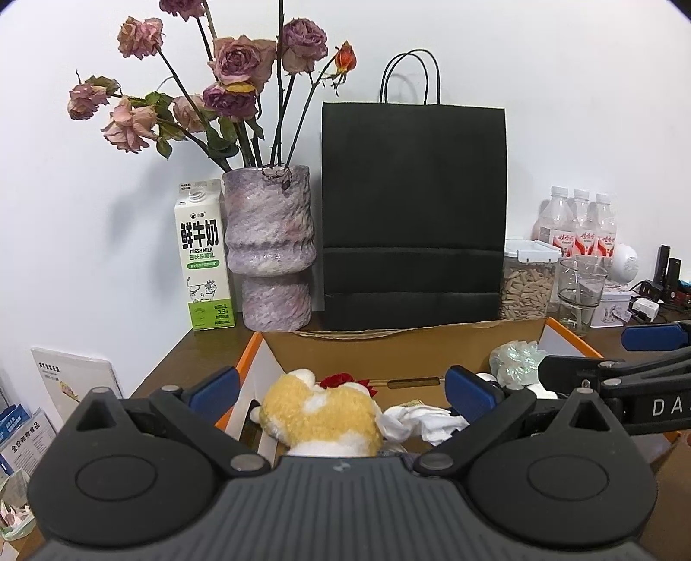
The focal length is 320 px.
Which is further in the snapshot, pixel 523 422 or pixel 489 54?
pixel 489 54

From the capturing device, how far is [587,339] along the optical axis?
39.8 centimetres

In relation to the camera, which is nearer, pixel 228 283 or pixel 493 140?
pixel 493 140

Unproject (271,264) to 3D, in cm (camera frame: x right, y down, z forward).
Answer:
(-9.5, -3.2, 42.2)

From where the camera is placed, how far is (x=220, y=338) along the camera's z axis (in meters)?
0.462

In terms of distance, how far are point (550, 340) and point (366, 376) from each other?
0.708ft

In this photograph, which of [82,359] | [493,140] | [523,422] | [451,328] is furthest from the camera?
[82,359]

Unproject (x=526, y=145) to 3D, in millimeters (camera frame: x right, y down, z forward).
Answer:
(328, -257, 466)

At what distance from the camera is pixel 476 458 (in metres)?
0.060

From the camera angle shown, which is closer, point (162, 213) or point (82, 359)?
point (162, 213)

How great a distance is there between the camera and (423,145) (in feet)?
1.263

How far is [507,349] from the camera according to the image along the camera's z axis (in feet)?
0.993

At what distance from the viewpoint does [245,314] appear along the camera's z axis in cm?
48.5

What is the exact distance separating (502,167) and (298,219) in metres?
0.287

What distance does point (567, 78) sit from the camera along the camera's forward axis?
0.408 m

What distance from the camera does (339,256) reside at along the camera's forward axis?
0.433 m

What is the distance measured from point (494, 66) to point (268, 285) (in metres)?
0.537

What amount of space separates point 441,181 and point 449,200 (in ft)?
0.093

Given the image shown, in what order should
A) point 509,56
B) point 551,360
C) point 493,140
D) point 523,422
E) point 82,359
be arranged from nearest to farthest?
1. point 523,422
2. point 551,360
3. point 493,140
4. point 509,56
5. point 82,359

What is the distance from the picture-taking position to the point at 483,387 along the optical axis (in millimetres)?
107

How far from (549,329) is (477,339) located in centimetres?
9.3

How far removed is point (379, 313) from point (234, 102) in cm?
33.2

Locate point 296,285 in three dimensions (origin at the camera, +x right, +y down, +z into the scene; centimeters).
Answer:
(-6.8, -0.5, 46.9)
